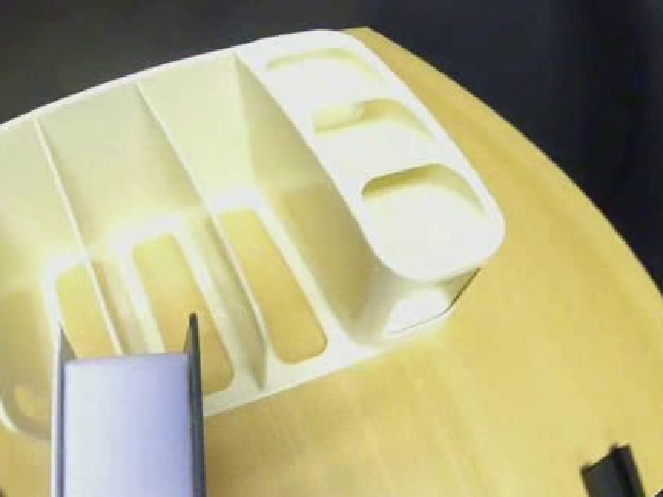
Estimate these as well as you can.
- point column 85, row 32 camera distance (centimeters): 44.3
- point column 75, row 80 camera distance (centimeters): 49.2
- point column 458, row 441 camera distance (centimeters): 36.3
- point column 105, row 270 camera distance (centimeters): 41.2
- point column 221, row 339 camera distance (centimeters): 39.7
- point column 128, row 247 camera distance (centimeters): 43.3
